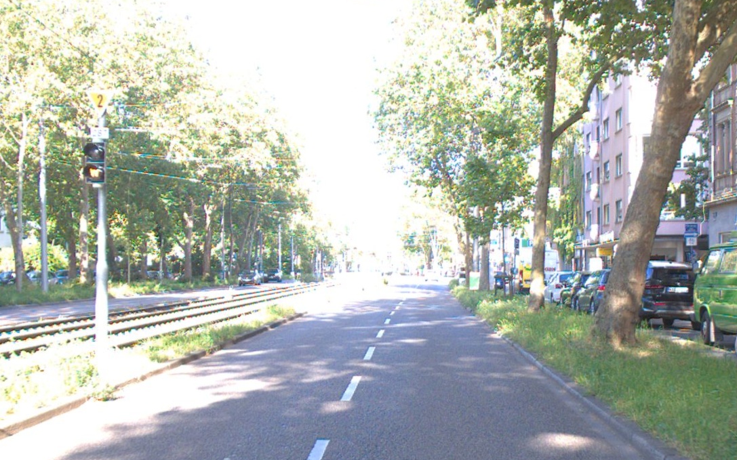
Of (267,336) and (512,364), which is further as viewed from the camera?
(267,336)

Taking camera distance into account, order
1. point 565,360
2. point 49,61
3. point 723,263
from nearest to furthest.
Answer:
point 565,360 → point 723,263 → point 49,61

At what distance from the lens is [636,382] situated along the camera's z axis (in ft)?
39.8

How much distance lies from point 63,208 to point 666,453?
231ft

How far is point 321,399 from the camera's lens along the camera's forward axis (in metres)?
12.9

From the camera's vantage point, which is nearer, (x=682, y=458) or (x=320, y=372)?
(x=682, y=458)

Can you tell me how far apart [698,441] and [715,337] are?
11808 millimetres

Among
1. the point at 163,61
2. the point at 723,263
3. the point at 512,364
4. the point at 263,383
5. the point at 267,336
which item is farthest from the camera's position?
the point at 163,61

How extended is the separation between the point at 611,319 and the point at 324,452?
10.6 metres

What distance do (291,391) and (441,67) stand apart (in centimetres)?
3838

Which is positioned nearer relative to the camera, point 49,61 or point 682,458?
point 682,458

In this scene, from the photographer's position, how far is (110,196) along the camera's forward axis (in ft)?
262

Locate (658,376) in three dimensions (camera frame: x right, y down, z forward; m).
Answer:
(3.42, 1.64, 12.68)

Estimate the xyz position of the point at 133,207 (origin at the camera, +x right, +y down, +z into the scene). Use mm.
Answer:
(-15833, -1397, 75520)

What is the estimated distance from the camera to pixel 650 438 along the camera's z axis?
9.33 metres

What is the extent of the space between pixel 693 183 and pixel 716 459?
49004 millimetres

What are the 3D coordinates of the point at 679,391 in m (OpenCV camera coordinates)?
(3.32, 1.64, 11.45)

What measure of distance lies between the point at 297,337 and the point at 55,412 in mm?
13316

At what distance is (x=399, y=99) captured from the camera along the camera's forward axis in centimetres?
5126

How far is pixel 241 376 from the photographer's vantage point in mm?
15577

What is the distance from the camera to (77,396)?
1216 centimetres

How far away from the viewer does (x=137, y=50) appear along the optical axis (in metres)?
62.0

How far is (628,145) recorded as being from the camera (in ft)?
222
